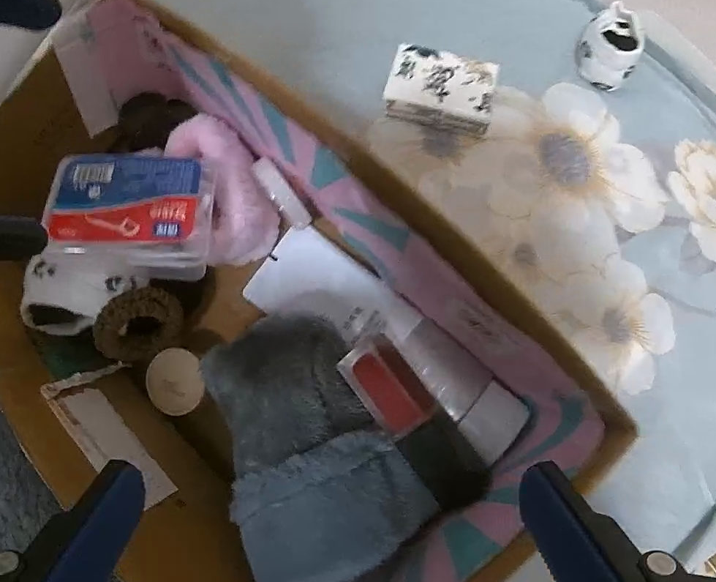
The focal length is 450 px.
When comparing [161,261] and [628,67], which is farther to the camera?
[628,67]

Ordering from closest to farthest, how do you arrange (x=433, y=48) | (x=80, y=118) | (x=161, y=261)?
(x=161, y=261), (x=80, y=118), (x=433, y=48)

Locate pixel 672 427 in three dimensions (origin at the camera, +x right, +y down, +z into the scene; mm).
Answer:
(183, 73, 203)

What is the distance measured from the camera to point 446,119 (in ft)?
0.780

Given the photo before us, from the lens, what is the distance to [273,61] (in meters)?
0.267

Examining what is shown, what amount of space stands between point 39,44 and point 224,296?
13.10 inches

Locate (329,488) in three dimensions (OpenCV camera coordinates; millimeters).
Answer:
(-10, 74, 158)

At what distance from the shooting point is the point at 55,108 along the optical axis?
7.53 inches

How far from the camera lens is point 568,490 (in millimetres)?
84

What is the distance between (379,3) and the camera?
0.885ft

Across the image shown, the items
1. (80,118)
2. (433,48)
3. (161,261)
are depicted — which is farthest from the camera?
(433,48)

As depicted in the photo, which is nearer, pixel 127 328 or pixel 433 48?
pixel 127 328

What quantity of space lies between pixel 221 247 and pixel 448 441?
0.134 m

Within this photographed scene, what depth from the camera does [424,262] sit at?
0.164 metres

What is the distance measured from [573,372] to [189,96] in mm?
228

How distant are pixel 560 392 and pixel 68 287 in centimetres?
20.5

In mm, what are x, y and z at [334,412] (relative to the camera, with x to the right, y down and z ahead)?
(-9, 49, 178)

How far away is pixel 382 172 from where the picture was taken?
142 millimetres

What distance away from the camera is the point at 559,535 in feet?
0.257

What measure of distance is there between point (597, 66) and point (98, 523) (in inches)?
12.61

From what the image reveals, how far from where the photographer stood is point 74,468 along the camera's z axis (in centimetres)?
13.9

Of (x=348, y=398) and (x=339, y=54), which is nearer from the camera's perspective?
(x=348, y=398)

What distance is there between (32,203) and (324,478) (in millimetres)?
230
